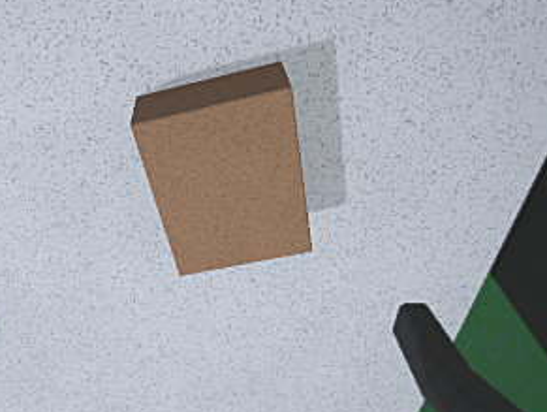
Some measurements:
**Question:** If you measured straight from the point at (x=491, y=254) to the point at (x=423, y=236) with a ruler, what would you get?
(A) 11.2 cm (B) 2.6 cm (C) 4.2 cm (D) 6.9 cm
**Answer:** (C)

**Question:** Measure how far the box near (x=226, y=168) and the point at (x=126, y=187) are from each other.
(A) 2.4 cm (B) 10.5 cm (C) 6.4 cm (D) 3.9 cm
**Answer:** (C)

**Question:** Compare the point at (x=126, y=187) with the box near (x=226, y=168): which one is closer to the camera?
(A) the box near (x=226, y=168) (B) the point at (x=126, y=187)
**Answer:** (A)

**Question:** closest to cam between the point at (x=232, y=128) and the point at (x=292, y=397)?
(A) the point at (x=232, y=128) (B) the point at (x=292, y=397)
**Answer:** (A)

